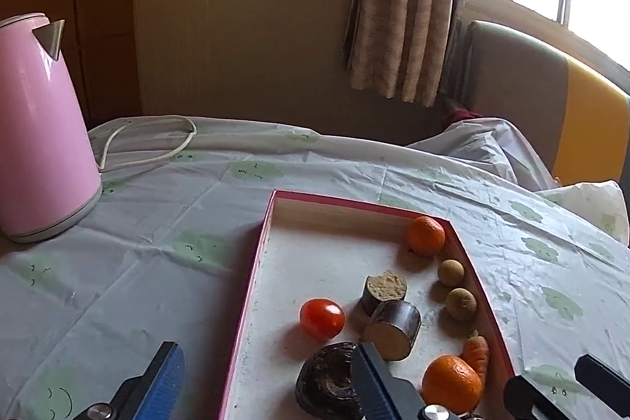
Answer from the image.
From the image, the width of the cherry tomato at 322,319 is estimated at 30 mm.
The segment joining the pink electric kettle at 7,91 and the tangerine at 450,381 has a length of 416 mm.
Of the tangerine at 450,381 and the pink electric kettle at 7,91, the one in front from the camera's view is the tangerine.
